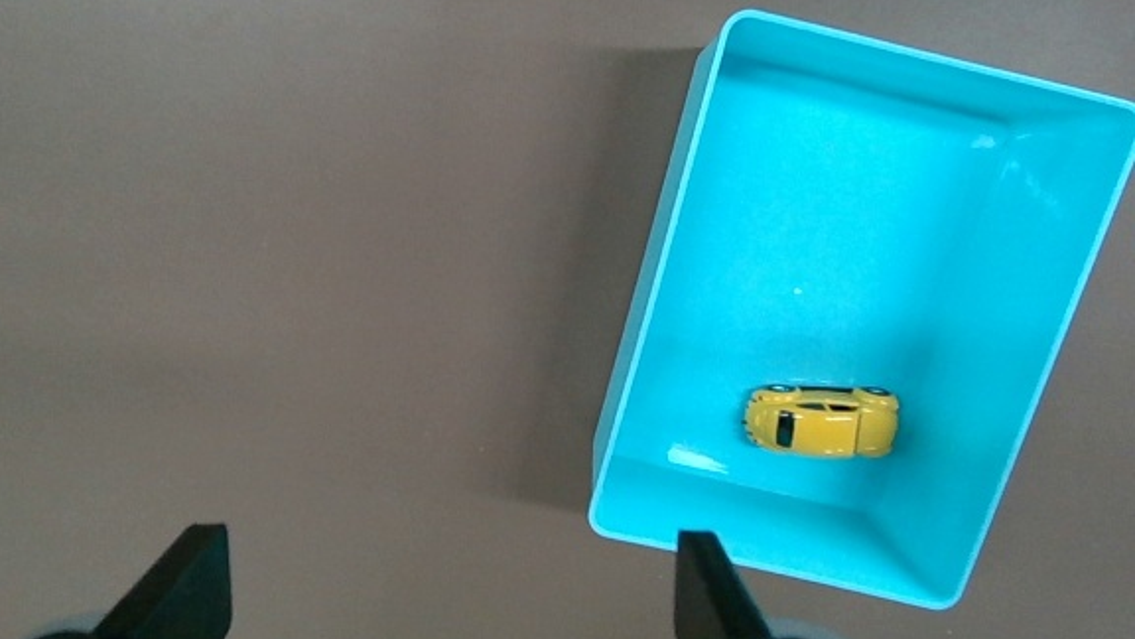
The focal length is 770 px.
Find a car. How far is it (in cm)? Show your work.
Pixel: (820, 421)
Endpoints: (745, 420), (897, 425)
Span in the image = sqrt((897 - 745)^2 + (425 - 420)^2) = 152 px
True span: about 10.2 cm
Depth = focal length * true span / span in the image = 770 * 10.2 / 152 = 51.7 cm
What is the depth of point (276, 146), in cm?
53.1
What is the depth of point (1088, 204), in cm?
41.1
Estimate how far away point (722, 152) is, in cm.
51.7
